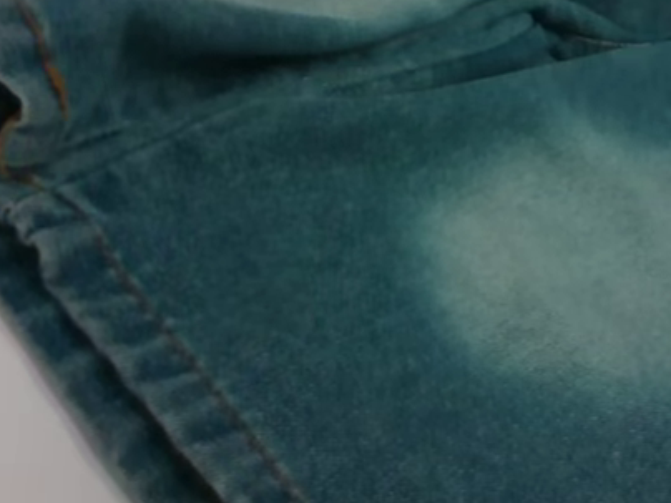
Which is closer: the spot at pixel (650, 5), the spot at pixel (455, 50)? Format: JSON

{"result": "spot at pixel (455, 50)"}

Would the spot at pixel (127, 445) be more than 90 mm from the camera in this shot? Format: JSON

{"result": true}

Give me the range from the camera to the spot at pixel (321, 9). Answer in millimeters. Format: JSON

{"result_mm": 326}

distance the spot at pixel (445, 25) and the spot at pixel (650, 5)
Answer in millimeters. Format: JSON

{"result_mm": 132}

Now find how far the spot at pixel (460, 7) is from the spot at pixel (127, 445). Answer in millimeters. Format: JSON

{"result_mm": 215}

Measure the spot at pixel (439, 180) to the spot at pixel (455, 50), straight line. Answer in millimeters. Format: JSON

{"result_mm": 68}

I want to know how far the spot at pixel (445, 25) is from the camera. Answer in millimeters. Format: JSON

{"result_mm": 352}

